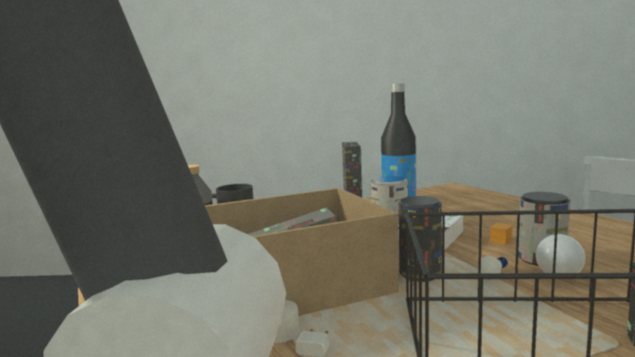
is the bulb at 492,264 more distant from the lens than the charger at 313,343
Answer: yes
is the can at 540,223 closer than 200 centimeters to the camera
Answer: yes
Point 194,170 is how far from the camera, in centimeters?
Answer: The distance between the lens and point 194,170 is 86.0 centimeters.
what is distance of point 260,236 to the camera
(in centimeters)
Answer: Looking through the camera, point 260,236 is about 58.6 centimeters away.
